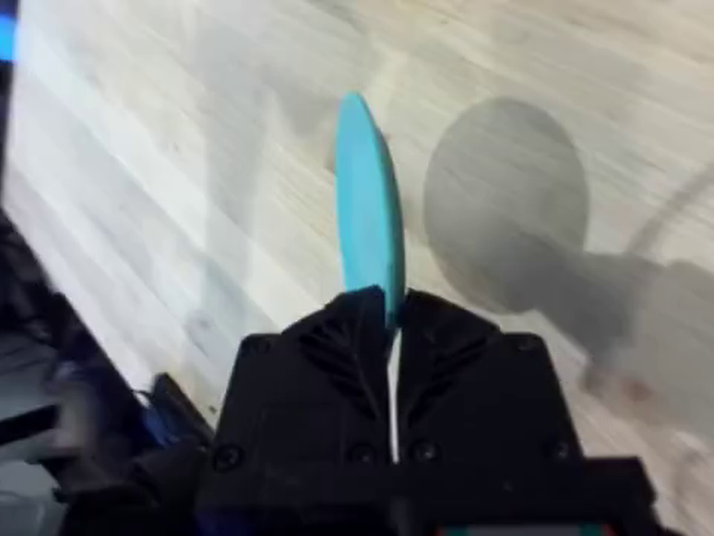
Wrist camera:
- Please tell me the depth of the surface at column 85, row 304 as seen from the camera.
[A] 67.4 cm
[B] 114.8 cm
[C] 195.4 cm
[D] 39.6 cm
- A
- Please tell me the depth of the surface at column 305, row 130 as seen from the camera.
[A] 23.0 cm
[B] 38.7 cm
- B
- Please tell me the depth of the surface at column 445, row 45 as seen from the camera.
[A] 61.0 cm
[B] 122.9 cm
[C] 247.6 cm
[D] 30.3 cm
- D
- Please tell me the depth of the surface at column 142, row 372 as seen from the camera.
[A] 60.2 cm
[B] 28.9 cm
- A
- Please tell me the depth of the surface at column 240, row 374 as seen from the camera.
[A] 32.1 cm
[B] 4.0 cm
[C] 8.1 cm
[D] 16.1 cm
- D
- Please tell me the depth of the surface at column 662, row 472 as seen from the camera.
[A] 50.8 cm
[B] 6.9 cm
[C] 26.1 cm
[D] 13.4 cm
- C
